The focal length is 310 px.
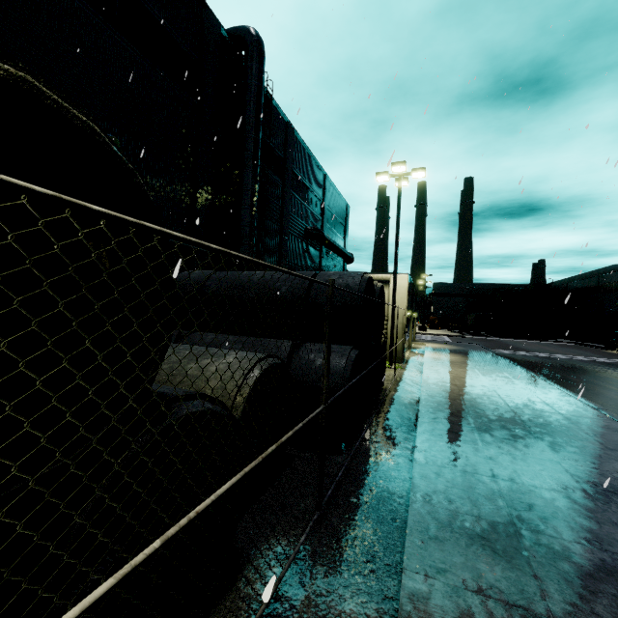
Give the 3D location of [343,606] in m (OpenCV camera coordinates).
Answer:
(0.32, 2.75, 2.85)

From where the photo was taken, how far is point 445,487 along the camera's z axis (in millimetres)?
4648

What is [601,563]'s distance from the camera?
3316mm

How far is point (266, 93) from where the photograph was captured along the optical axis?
17438 mm

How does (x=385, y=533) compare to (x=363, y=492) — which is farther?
(x=363, y=492)

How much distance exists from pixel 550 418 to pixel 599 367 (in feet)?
61.1

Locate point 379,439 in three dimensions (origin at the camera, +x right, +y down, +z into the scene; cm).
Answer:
(153, 281, 664)

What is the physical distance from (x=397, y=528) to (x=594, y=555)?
2.10m

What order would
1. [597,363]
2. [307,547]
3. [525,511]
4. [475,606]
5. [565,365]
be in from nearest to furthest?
[475,606]
[307,547]
[525,511]
[565,365]
[597,363]

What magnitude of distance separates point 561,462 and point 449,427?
6.72 ft

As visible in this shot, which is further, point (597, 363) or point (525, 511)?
point (597, 363)

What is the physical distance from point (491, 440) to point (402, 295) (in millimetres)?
11494

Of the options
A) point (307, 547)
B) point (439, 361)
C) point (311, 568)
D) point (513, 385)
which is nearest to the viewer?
point (311, 568)

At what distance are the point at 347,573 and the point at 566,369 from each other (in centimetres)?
2267

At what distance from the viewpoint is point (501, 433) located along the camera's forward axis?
702cm

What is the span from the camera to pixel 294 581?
10.1 ft

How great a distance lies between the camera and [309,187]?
977 inches

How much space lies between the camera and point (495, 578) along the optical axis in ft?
9.99

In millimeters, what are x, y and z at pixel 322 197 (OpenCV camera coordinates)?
(1167, -9982, 27656)

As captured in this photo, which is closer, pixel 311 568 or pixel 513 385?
pixel 311 568

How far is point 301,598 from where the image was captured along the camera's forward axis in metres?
2.90

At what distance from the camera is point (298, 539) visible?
363 centimetres

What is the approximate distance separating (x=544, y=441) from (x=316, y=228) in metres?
20.6
